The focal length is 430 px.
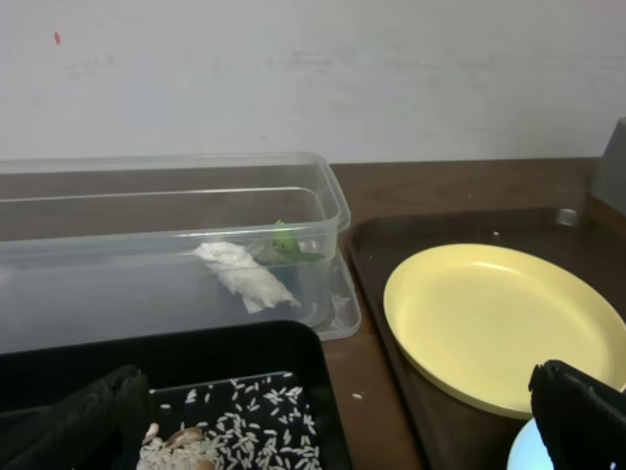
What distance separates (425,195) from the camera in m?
0.539

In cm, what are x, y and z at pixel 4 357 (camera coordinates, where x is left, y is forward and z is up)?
(17.8, 25.4, -7.0)

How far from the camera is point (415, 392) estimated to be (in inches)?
11.08

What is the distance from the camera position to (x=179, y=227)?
1.295ft

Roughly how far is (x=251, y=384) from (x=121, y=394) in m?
0.212

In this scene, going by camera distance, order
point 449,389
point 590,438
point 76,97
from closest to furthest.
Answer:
point 590,438, point 449,389, point 76,97

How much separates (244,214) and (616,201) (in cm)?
46.4

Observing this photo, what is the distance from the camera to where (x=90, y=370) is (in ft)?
0.877

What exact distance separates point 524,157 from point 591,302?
0.383 m

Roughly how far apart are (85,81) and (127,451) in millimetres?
546

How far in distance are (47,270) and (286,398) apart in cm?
16.6

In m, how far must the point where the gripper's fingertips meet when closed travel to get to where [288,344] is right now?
0.193

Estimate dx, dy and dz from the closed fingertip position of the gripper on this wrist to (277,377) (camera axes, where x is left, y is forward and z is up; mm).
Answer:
(29, 195, -63)

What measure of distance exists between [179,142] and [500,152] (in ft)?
1.555

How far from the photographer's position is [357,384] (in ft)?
0.953

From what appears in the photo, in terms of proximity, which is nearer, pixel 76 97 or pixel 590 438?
pixel 590 438

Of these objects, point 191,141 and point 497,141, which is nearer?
point 191,141

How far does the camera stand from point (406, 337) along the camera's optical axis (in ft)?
1.057

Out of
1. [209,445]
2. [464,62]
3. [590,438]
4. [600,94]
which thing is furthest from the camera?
[600,94]

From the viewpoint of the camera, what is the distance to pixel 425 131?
0.610 m

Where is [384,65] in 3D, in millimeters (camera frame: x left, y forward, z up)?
(-95, 557, 224)

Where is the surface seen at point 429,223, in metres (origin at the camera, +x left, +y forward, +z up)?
(-0.128, 0.456, 0.012)

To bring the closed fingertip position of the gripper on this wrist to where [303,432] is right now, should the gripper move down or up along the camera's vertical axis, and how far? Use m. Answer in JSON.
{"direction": "down", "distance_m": 0.086}

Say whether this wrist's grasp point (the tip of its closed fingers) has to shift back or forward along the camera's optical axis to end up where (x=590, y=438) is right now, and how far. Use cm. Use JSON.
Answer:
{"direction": "back", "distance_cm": 2.7}

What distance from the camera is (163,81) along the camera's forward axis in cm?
53.5

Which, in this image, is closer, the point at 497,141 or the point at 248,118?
the point at 248,118

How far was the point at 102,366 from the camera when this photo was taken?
0.268m
